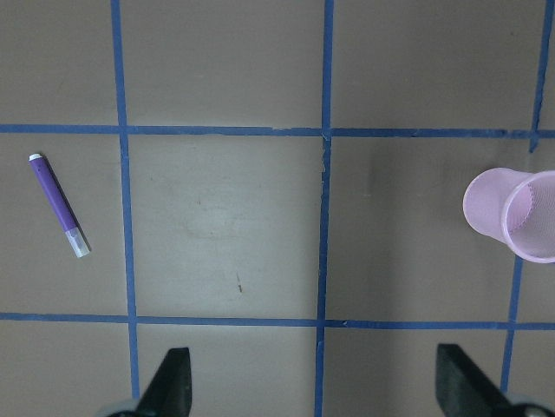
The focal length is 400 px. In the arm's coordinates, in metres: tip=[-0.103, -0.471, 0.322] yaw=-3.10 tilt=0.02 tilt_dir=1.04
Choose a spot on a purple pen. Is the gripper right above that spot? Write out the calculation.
Purple pen: pixel (39, 165)
Spot straight below the gripper: (295, 221)
Error right in the picture ~ -0.300 m
Error up in the picture ~ 0.074 m
Picture right, in the arm's axes = (cos(yaw), sin(yaw)) = (cos(-3.10), sin(-3.10)) = (-0.999, -0.042)
Picture up, in the arm's axes = (-sin(yaw), cos(yaw)) = (0.042, -0.999)
Move = error right * picture right + error up * picture up = -0.300 * (-0.999, -0.042) + 0.074 * (0.042, -0.999) = (0.303, -0.061) m
New position = tip + move = (-0.103, -0.471) + (0.303, -0.061) = (0.200, -0.532) m
Length of the move = sqrt(0.303**2 + (-0.061)**2) = 0.309 m
Lined up (within 0.02 m)? 0.309 >= 0.02, so no
